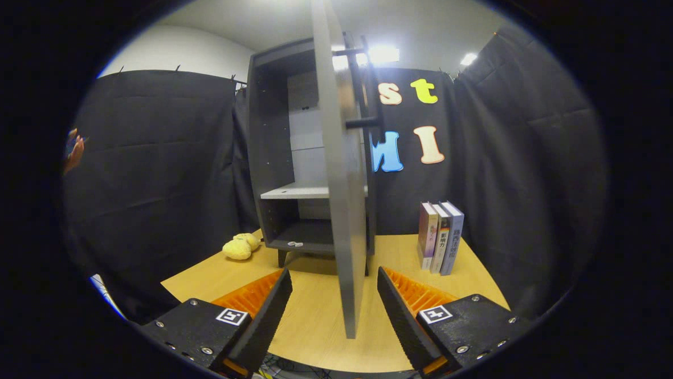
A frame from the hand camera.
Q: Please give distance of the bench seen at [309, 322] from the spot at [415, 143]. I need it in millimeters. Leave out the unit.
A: 1142
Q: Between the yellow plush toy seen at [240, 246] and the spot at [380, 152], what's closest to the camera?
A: yellow plush toy seen at [240, 246]
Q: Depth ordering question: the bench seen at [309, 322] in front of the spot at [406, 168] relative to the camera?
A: yes
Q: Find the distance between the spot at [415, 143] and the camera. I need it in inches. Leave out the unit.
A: 41.5
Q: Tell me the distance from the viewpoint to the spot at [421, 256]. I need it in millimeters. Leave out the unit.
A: 568
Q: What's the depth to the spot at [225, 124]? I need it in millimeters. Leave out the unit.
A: 1138
